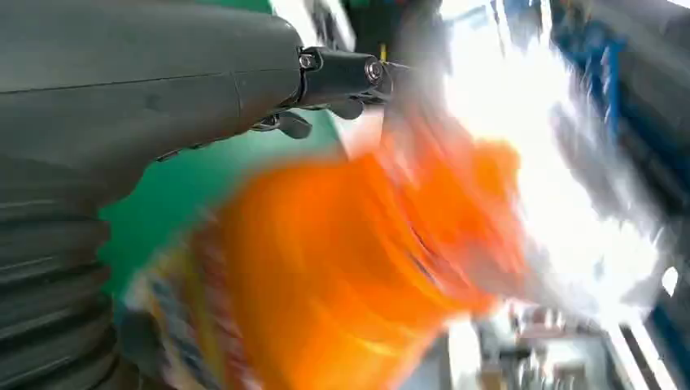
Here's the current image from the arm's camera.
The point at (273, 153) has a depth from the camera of 58 cm.
